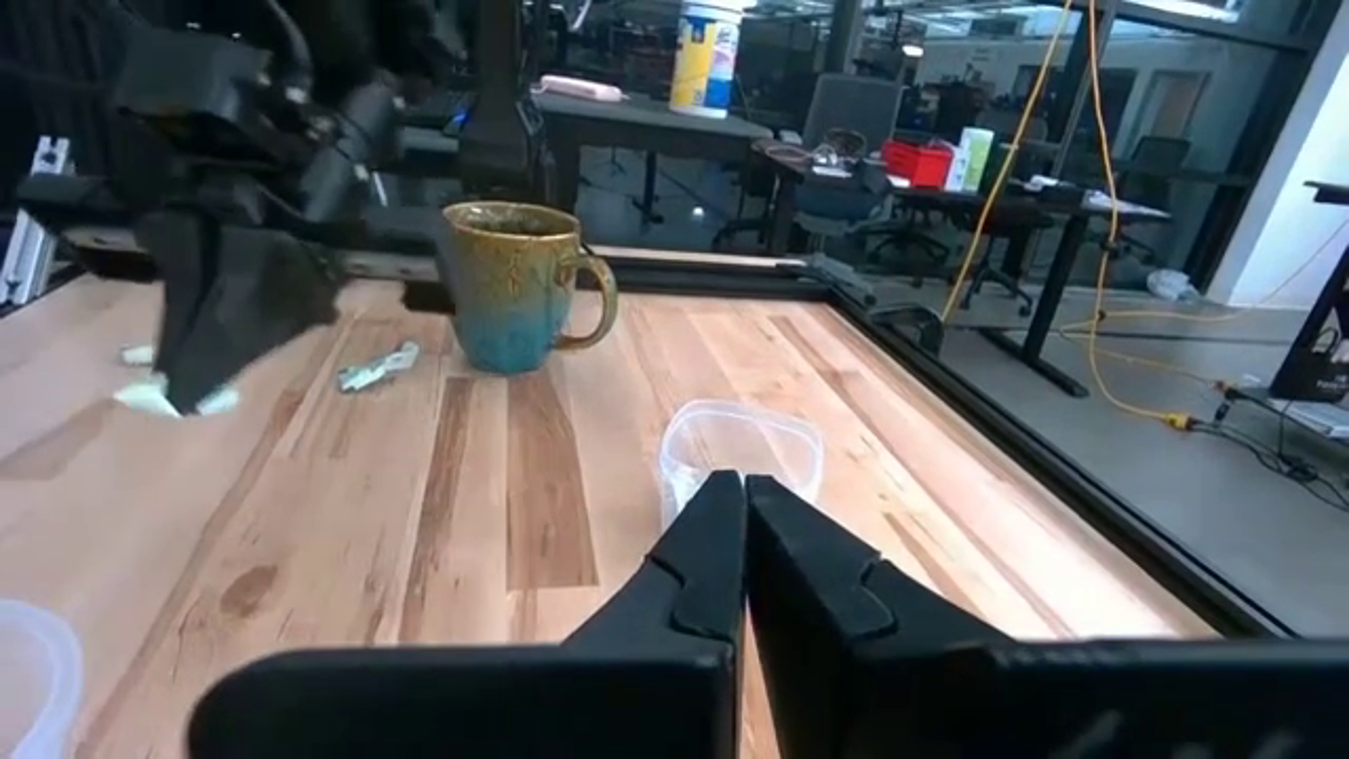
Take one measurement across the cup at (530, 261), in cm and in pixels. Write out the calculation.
True size ≈ 12.9 cm
Edge pixels: (526, 204), (539, 366)
Size in the image = √((539 − 526)² + (366 − 204)²) = 163 px
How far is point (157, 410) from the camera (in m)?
0.416
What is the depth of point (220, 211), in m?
0.282
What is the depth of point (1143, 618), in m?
0.360
